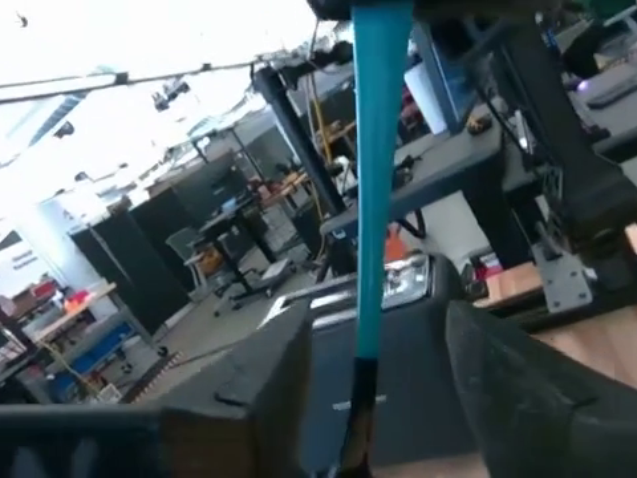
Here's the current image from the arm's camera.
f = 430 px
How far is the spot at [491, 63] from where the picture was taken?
Approx. 44.0 centimetres.
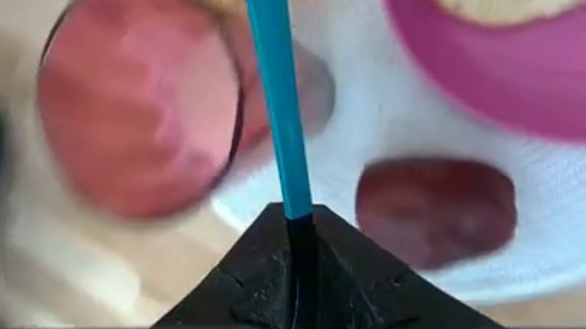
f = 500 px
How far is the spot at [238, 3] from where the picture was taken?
Approx. 29.8 centimetres.
